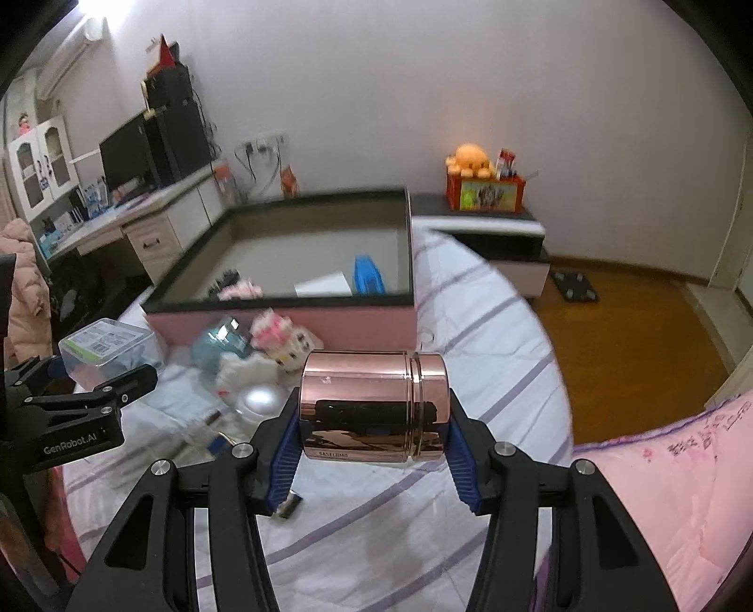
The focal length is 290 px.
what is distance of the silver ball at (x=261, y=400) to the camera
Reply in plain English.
Maybe 17.7 cm.
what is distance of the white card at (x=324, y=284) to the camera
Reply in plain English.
Maybe 27.1 cm.
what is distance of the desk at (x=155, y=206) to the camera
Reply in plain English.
Maybe 82.1 cm.
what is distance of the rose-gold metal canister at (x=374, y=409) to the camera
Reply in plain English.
Maybe 9.3 cm.
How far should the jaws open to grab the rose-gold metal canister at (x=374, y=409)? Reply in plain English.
I'd estimate 5.1 cm.
